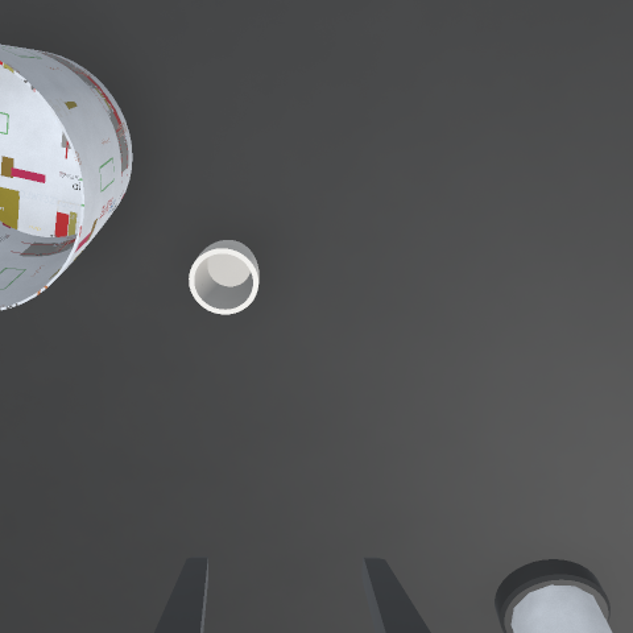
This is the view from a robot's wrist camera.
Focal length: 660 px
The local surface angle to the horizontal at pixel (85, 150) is 89°.
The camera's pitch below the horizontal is 68°.
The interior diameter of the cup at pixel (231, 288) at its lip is 1.5 inches.
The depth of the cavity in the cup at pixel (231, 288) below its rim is 1.3 inches.
